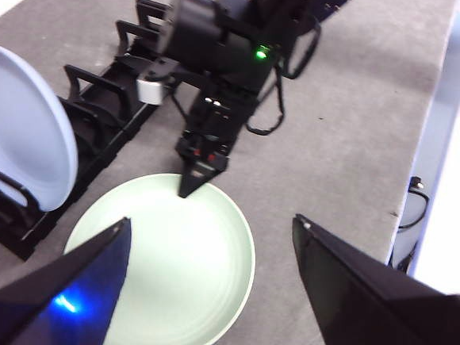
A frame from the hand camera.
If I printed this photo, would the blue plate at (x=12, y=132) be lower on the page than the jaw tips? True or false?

False.

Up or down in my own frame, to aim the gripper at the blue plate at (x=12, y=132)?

Down.

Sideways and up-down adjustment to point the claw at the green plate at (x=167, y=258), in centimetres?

5 centimetres to the left / 18 centimetres down.

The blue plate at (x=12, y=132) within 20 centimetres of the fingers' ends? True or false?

False.

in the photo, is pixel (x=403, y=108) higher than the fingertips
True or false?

True.

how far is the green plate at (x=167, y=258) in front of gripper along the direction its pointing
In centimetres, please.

Around 22 centimetres.

